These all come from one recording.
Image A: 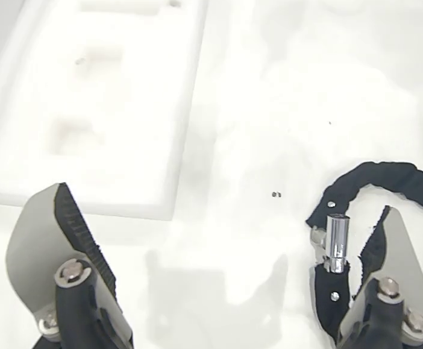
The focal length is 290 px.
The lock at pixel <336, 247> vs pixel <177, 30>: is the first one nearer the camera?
Yes.
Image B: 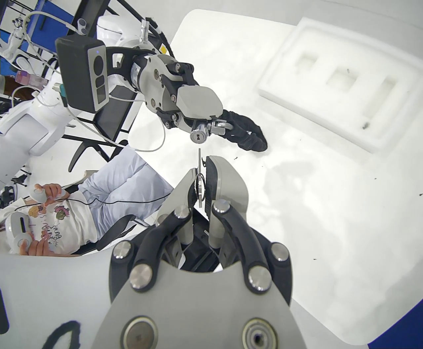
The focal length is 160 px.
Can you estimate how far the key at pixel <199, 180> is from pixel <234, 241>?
I'd say 2.0 inches.
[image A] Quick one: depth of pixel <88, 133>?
11.4 inches.
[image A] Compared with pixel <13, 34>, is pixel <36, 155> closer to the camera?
Yes.
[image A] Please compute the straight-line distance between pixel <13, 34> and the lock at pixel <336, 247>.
approx 15.8 inches
